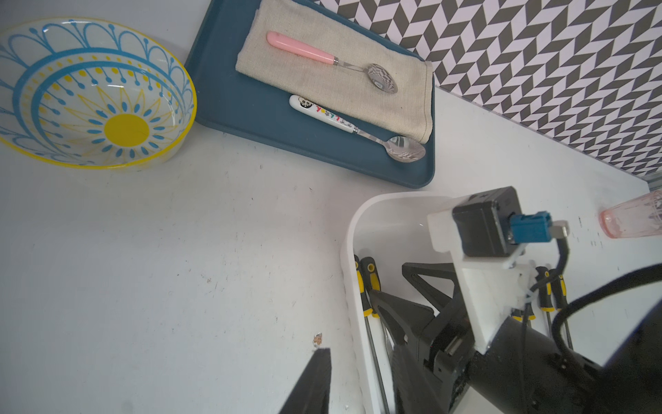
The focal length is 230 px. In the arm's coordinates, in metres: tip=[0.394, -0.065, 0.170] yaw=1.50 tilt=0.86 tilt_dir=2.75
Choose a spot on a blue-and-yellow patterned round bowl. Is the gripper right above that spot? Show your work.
Blue-and-yellow patterned round bowl: pixel (71, 71)
Going straight down, the gripper lands at: (290, 321)
Offset right in the image ≈ -0.216 m
Offset up in the image ≈ 0.205 m
Image right, in the arm's axes = (cos(yaw), sin(yaw)) = (cos(1.50), sin(1.50)) = (0.071, 0.997)
Image up, in the arm's axes = (-sin(yaw), cos(yaw)) = (-0.997, 0.071)
Move = offset right * image right + offset up * image up = -0.216 * (0.071, 0.997) + 0.205 * (-0.997, 0.071) = (-0.220, -0.201) m
New position = tip + move = (0.394, -0.065) + (-0.220, -0.201) = (0.174, -0.266) m
Distance to move = sqrt((-0.220)^2 + (-0.201)^2) = 0.298 m
Lined up (within 0.02 m)? 0.298 >= 0.02, so no
